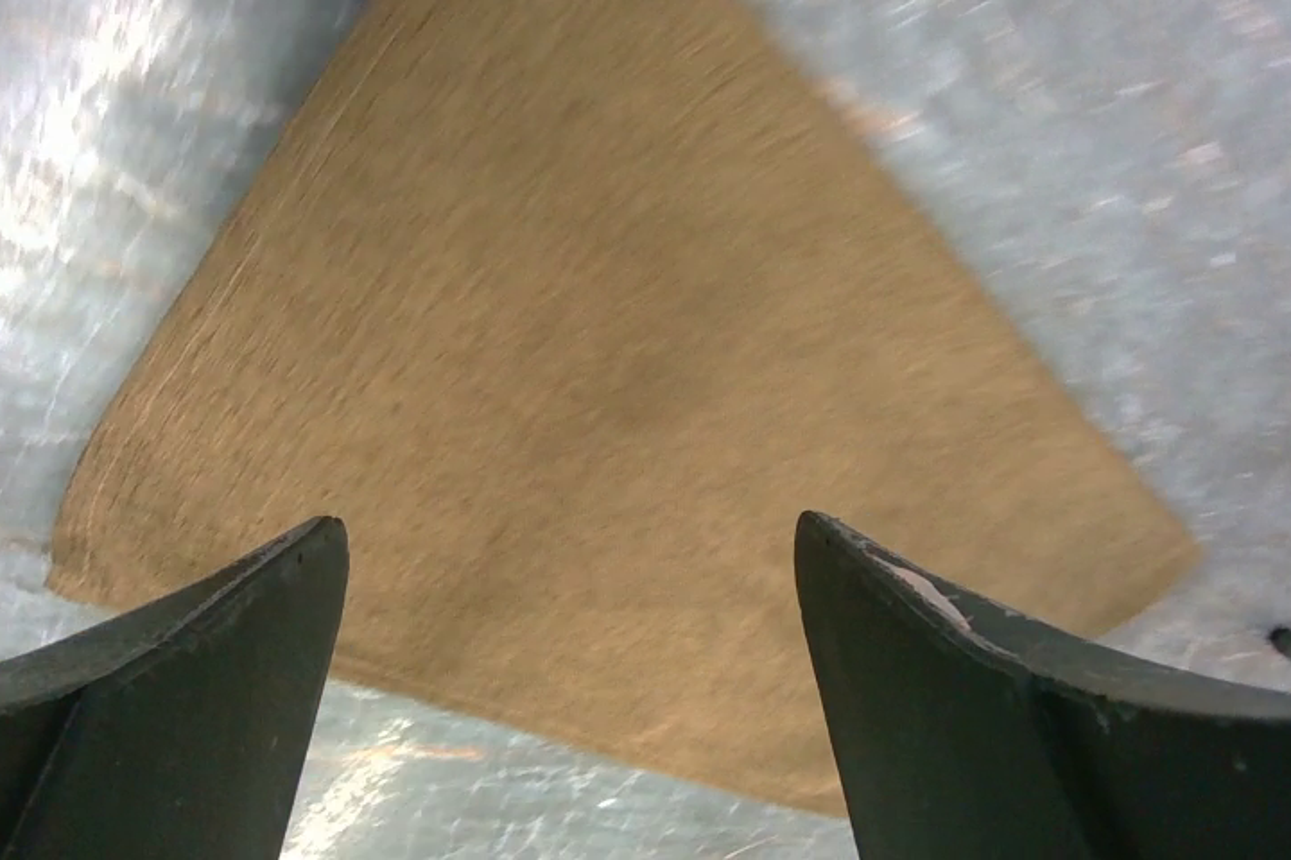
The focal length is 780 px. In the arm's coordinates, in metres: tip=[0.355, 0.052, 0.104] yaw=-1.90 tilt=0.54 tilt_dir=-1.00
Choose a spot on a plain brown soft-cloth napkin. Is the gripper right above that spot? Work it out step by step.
Plain brown soft-cloth napkin: at (578, 326)
Where the gripper would land: (459, 366)
Gap right in the picture: about 0.037 m
Gap up in the picture: about 0.007 m
Picture right, in the arm's axes = (cos(yaw), sin(yaw)) = (cos(-1.90), sin(-1.90)) = (-0.323, -0.946)
Picture up, in the arm's axes = (-sin(yaw), cos(yaw)) = (0.946, -0.323)
Move = gap right * picture right + gap up * picture up = 0.037 * (-0.323, -0.946) + 0.007 * (0.946, -0.323) = (-0.005, -0.037) m
Target = tip + move = (0.355, 0.052) + (-0.005, -0.037) = (0.350, 0.015) m
Distance to move = sqrt((-0.005)^2 + (-0.037)^2) = 0.037 m
Lined up (within 0.02 m)? 0.037 >= 0.02, so no
